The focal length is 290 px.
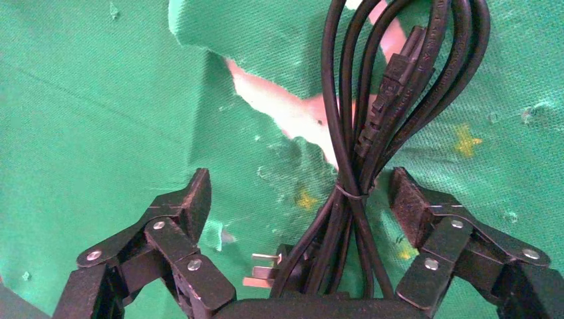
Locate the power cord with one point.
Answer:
(350, 159)

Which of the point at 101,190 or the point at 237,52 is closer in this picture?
the point at 237,52

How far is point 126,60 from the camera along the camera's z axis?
0.617ft

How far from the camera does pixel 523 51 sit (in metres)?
0.13

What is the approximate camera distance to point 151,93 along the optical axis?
19.1 cm

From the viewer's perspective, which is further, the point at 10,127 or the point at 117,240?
the point at 10,127

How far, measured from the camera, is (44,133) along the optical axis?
0.779 feet

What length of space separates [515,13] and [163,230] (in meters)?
0.17

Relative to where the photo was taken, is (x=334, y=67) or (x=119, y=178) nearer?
(x=334, y=67)

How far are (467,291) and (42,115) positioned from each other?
1.073ft

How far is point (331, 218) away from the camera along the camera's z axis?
14.9 cm

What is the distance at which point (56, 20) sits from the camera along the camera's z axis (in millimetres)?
194

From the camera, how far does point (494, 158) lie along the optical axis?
0.466 ft

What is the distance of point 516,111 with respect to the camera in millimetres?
133

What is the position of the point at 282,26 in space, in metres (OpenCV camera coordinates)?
(0.000, -0.070, 0.149)

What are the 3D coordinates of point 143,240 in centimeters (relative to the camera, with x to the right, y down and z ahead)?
(-5.2, 2.9, 10.7)

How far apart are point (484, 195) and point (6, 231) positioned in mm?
437

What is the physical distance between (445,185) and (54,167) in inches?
11.81
